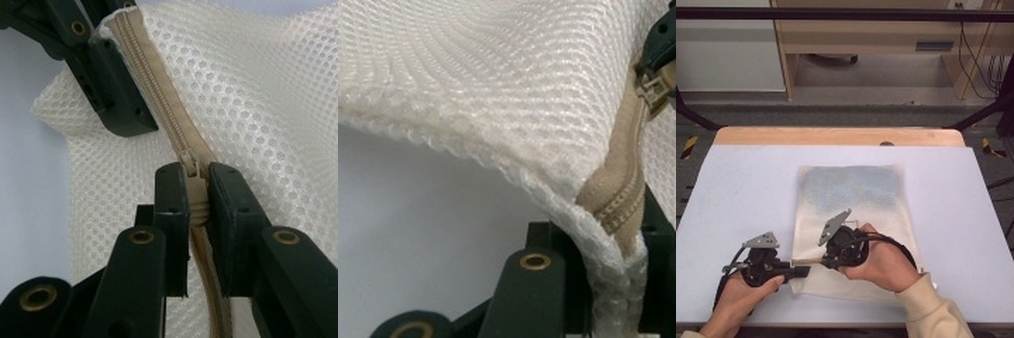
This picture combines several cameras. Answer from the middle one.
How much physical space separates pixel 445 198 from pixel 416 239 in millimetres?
16

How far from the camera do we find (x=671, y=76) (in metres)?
0.101

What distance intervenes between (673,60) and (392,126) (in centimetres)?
7.8

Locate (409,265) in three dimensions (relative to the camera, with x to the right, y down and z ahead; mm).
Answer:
(-25, 25, 101)

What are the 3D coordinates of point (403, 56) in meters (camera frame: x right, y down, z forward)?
(-0.028, -0.032, 0.111)

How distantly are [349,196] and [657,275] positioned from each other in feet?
0.270

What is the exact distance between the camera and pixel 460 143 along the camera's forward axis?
0.260 ft

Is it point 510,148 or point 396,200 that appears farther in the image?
point 396,200

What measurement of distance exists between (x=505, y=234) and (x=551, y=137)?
4.5 centimetres

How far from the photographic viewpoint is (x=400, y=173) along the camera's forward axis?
0.116 meters

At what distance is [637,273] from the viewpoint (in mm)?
68

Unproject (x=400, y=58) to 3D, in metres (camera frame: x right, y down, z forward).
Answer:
(-0.029, -0.030, 0.108)

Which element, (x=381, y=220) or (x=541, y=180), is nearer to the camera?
(x=541, y=180)

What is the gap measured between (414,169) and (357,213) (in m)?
0.021

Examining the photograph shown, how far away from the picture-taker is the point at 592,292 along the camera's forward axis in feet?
0.244

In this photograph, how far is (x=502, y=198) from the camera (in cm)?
11.4

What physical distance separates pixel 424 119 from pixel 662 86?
6.5cm

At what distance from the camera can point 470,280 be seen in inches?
4.11

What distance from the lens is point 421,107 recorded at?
83 mm

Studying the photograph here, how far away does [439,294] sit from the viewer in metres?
0.100

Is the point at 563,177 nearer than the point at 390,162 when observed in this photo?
Yes
